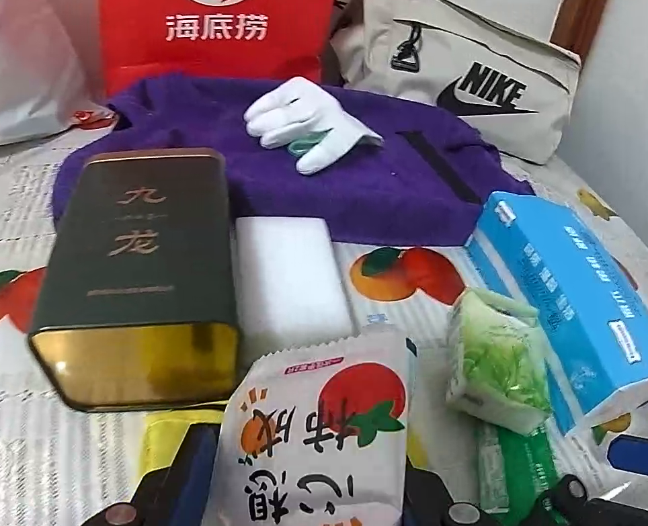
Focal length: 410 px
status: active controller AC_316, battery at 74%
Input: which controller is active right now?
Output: the active controller is AC_316.
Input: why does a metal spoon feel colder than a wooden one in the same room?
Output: metal conducts heat away from your hand faster than wood does.
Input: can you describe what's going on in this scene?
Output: a gripper is holding a printed packet over a table with a fruit-patterned cloth. around it are a dark tin, a white block, a blue box and some green packs. behind them there's a purple cloth and a few bags.
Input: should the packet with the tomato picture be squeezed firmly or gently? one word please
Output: gently
Input: From this vantage point, how far off is the point near (467, 71)?
Output: 16.6 inches
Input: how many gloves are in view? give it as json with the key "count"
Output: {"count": 1}
Input: Depth check: is the green tissue pack near (500, 361) in front of the white glove near (306, 125) from the camera's point of view?
Output: Yep
Input: How far off is the flat green packet near (505, 467) from whoever took this picture?
Output: 6.5 inches
Input: Distance from the white sponge block near (292, 273) to the dark tin near (144, 279)?
Output: 3.1 inches
